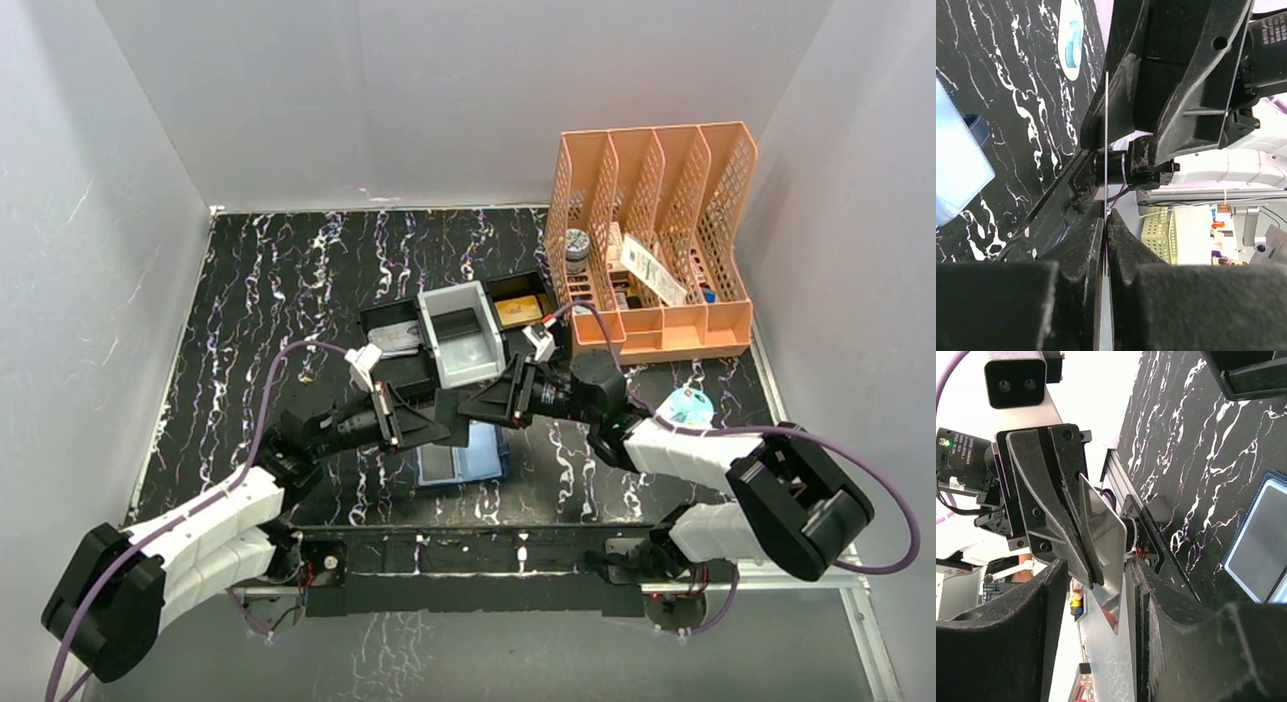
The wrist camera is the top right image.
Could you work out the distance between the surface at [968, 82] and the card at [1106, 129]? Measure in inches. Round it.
~7 inches.
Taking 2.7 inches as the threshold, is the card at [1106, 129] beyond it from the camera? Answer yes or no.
Yes.
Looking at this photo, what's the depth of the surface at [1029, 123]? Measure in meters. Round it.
~0.36 meters.
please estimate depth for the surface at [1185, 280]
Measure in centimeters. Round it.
~3 centimeters.
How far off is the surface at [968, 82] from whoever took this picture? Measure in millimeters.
~270 millimeters.
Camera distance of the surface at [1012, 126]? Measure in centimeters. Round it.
~33 centimeters.
